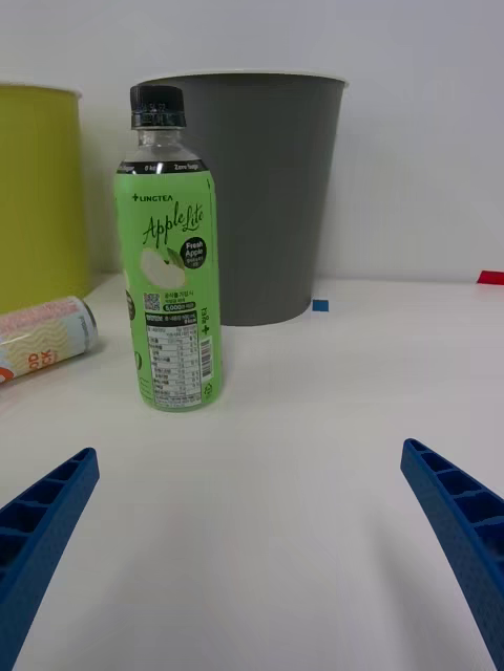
* **physical length of the bottle @ (165, 206) (inches):** 8.0
* **viewer distance to the can @ (46, 333) (inches):** 13.2
* **the bottle @ (165, 206) width estimate (inches):** 2.3
* **distance camera to the bottle @ (165, 206) (inches):** 9.2
* **the black cap aperture needed (inches):** 1.1
